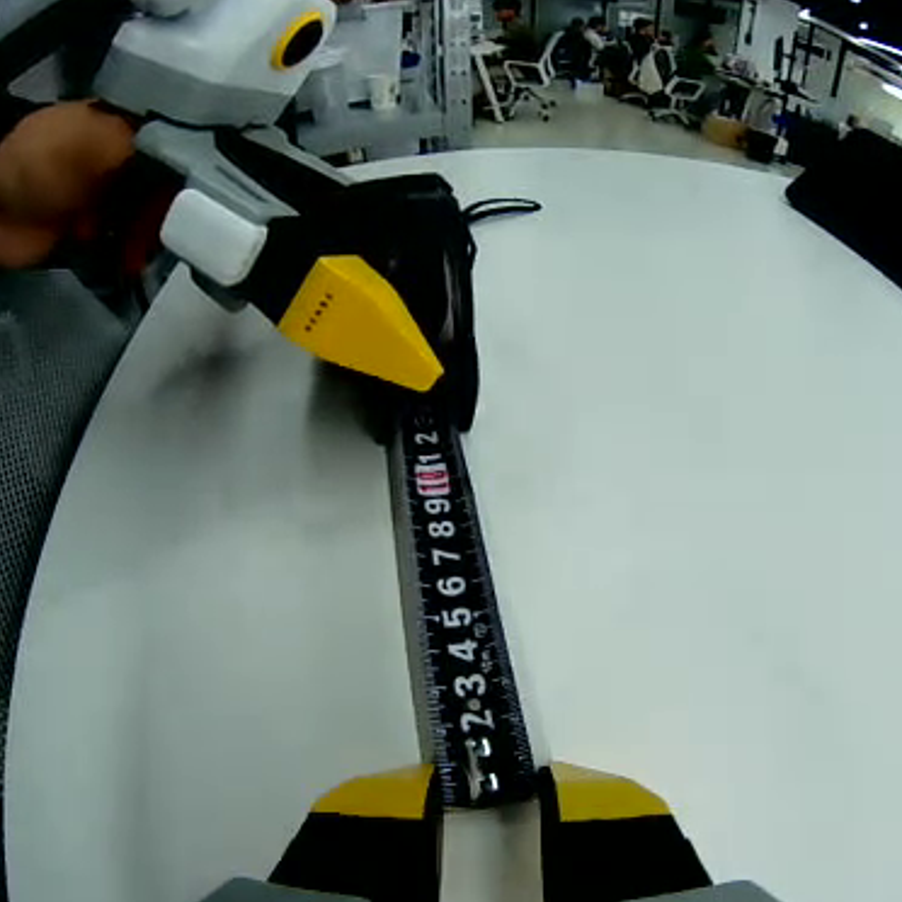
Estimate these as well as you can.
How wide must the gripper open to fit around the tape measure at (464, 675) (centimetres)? 2.5 centimeters
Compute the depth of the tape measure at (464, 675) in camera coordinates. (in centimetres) 12.8 centimeters
